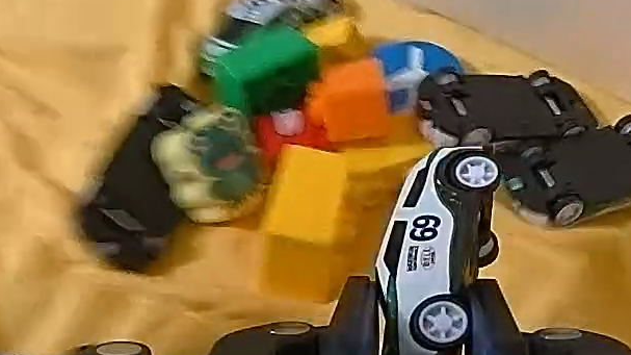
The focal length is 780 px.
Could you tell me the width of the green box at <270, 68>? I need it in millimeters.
34 mm

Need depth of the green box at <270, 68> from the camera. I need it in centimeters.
23.8 cm

